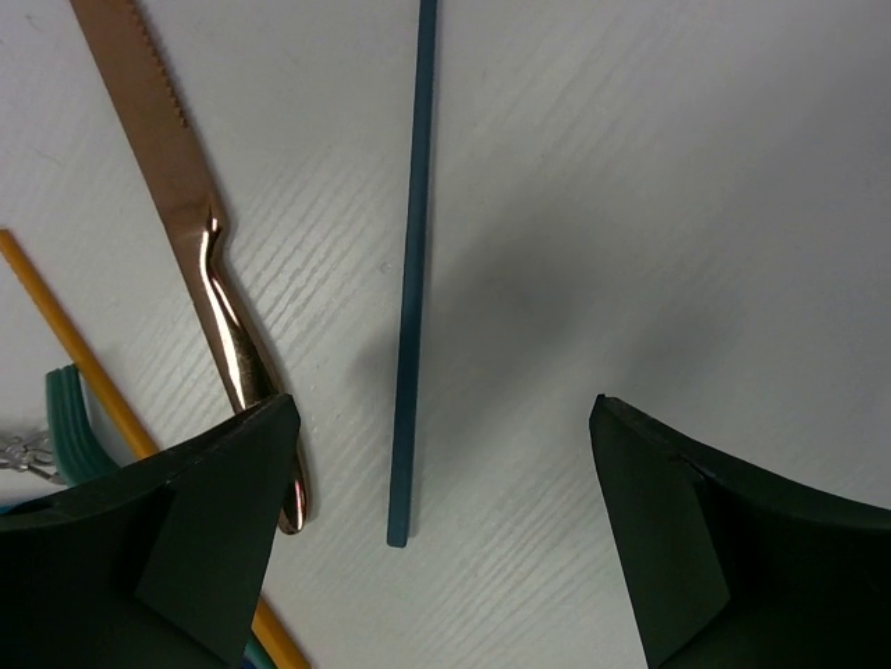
Query: To remove the thin orange chopstick at pixel [270, 633] from the shot by discarding one half, left or right, which half goes?
Result: left
Query: Scanning the photo bottom row first and moving up, which gets encountered later, the thin orange chopstick at pixel [270, 633] or the blue chopstick at pixel [419, 173]?
Result: the blue chopstick
Query: Would the blue chopstick at pixel [419, 173] have a bigger row number than the thin orange chopstick at pixel [270, 633] in an image array where row 0 is the top?
Result: no
Query: From the camera's view, the thin orange chopstick at pixel [270, 633] is on which side of the blue chopstick at pixel [419, 173]: left or right?
Result: left
